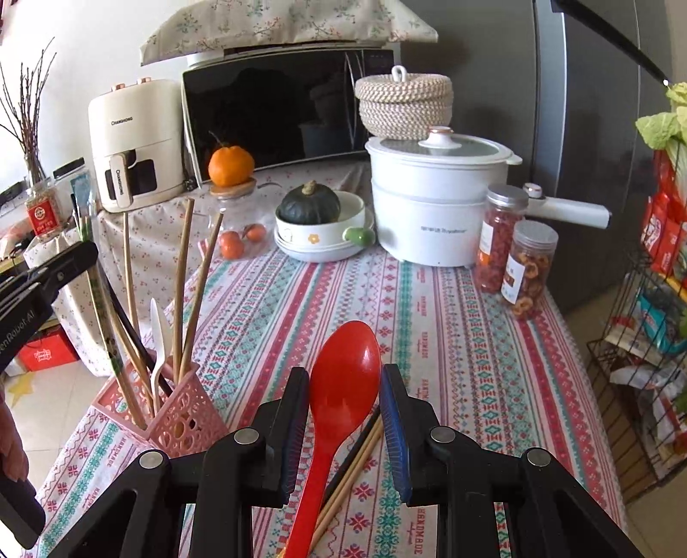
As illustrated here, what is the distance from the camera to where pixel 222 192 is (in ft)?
1.631

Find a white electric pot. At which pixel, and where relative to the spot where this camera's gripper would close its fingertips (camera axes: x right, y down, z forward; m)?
[429,206], offset (0.115, -0.149, 0.287)

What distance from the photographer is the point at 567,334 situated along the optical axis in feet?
1.129

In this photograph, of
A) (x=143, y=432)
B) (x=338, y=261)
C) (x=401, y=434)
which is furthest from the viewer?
(x=338, y=261)

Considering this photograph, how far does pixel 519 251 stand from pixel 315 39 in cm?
54.2

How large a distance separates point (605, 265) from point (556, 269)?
1.185 ft

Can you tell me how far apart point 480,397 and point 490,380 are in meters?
0.027

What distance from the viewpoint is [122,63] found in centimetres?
57.0

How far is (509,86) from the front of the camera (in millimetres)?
503

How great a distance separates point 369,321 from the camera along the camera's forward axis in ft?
1.322

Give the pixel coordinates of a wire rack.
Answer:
(644, 343)

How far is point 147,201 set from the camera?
1.978ft

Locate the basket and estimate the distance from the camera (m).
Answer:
(180, 416), 0.203 m

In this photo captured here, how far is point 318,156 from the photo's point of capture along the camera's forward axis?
0.655 meters

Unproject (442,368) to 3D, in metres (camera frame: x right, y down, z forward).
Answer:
(0.108, 0.089, 0.331)

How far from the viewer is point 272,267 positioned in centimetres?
51.9

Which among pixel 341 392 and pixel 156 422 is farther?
pixel 156 422

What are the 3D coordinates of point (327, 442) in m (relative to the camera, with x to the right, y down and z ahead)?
(-0.007, 0.059, 0.111)

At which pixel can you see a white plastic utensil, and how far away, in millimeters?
(159, 338), 210 millimeters

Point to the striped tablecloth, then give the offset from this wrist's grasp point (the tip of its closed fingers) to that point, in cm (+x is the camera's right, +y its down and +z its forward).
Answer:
(451,343), offset (12.5, 2.9, 23.0)

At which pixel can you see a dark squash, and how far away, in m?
[309,201], 0.488 m

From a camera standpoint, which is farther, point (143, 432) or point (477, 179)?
point (477, 179)

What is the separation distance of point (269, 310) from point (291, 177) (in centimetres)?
38.0
